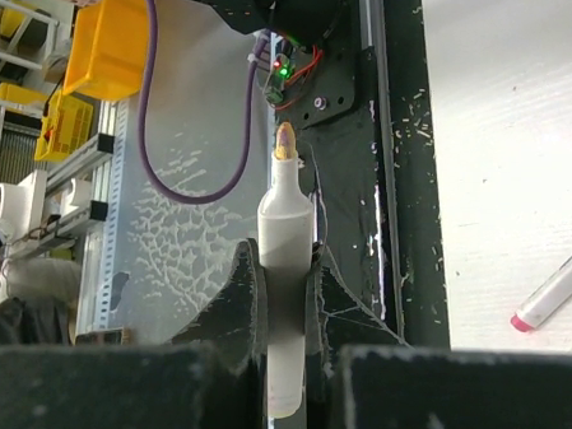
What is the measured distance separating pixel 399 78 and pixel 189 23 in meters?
0.375

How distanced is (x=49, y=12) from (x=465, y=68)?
15.354ft

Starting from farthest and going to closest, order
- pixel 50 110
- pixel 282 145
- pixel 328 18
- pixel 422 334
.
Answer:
pixel 50 110, pixel 328 18, pixel 422 334, pixel 282 145

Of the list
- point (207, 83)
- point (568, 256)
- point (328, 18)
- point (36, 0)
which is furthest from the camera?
point (36, 0)

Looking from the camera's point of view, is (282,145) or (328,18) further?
(328,18)

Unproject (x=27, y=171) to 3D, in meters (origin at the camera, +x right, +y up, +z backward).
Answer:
(-1.833, 0.308, -3.534)

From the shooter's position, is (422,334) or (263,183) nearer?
(422,334)

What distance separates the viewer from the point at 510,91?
0.979ft

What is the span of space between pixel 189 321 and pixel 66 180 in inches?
19.12

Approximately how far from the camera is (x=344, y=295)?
0.101m

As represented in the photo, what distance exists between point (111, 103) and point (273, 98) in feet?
1.510

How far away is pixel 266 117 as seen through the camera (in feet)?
1.579

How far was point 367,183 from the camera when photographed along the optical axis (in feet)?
1.215

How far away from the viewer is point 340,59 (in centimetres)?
39.9

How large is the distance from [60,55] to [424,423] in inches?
179.95

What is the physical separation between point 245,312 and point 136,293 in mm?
566

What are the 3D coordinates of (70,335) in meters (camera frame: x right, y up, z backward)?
(-0.429, -0.240, -1.005)

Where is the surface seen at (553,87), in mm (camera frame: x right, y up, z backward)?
(154, 73, -278)

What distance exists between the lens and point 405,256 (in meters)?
0.354

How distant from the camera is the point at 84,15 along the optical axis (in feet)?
2.532

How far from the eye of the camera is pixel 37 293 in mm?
1082

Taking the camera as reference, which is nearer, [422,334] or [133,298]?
[422,334]

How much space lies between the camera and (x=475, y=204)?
0.998 ft
